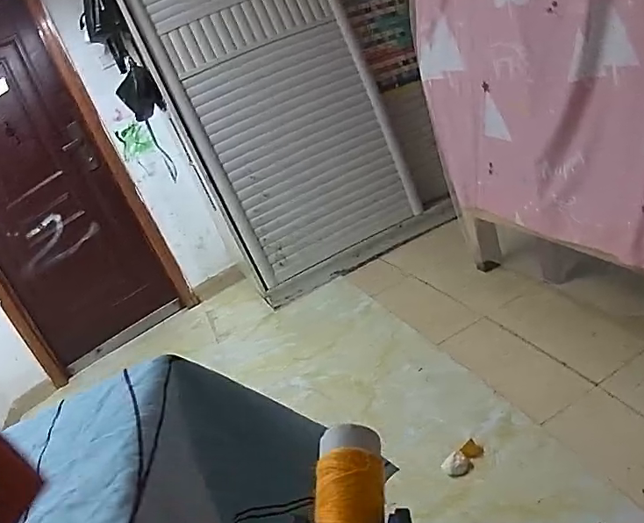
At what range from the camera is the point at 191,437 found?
313mm

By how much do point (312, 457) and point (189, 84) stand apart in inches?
71.94

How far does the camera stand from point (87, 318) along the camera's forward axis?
2602mm

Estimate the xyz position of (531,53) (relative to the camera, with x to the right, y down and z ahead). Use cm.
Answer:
(50.9, -55.7, 123.7)

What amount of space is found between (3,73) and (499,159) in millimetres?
2263

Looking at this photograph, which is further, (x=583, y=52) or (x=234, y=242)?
(x=234, y=242)

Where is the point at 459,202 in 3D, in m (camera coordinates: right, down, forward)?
(0.457, -0.213, 1.790)

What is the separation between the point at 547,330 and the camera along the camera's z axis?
1423mm

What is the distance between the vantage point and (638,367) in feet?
3.757

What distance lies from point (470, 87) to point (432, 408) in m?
0.927

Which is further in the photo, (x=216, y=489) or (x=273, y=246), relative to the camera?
(x=273, y=246)

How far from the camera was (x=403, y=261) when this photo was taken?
219.6 centimetres

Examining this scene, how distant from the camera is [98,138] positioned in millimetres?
2403

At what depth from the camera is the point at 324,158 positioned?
2187 millimetres

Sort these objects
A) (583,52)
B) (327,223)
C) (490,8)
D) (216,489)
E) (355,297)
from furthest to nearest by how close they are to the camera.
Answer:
(327,223), (355,297), (490,8), (583,52), (216,489)

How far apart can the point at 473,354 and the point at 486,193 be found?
512mm

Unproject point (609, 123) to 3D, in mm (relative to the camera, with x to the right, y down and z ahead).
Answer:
(636, -353, 1086)

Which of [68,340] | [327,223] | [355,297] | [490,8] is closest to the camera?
[490,8]

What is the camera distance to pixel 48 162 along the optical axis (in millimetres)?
2388

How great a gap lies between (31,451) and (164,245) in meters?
2.409

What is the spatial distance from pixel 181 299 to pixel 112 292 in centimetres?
36.1

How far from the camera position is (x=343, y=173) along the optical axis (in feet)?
7.311

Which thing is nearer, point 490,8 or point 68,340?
point 490,8
